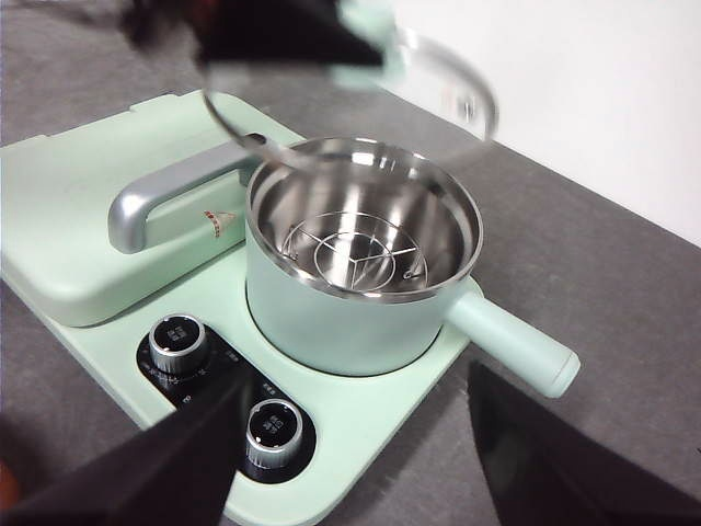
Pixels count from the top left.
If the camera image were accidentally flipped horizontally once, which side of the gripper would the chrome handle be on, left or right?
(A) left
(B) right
B
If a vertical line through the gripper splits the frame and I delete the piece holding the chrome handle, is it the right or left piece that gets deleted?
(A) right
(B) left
B
